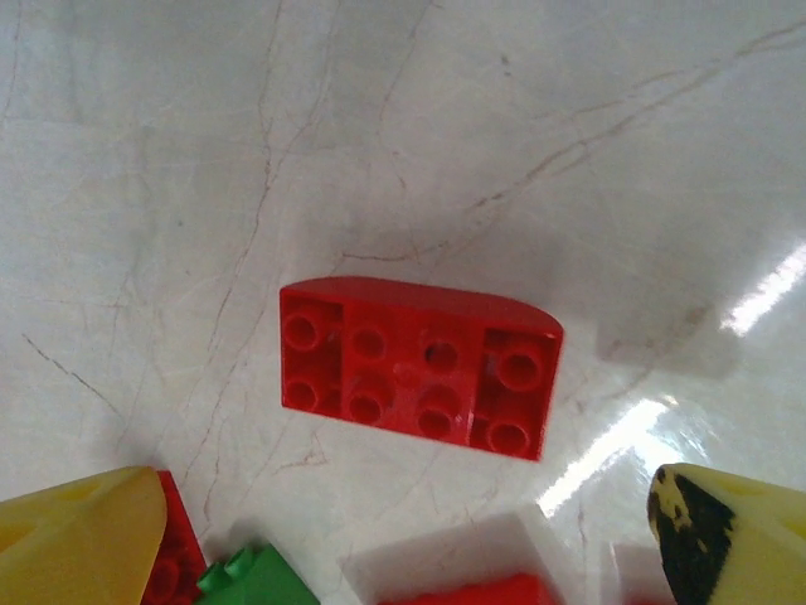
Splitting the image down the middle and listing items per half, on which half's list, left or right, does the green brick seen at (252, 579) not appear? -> Right
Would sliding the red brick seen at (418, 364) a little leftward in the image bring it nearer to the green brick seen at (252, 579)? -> Yes
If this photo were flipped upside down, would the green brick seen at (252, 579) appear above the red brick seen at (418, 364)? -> Yes
